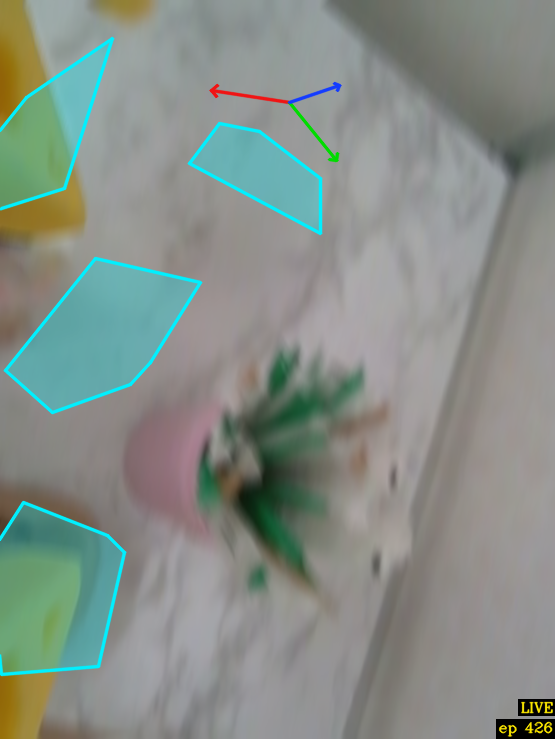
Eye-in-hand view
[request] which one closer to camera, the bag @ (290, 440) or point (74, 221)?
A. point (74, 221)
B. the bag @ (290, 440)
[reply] A.
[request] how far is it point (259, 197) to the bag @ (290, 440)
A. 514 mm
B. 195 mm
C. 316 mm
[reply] C.
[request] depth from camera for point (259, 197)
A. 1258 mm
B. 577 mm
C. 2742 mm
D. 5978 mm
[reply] B.
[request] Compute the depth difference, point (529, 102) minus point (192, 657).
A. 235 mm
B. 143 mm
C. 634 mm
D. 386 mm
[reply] A.
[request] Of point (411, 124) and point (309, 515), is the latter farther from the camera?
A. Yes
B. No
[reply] B.
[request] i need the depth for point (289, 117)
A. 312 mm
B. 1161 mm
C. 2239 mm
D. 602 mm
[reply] D.
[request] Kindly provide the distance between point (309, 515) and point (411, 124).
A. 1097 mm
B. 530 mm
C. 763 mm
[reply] B.
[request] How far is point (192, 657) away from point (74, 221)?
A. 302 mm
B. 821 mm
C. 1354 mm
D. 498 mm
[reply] D.
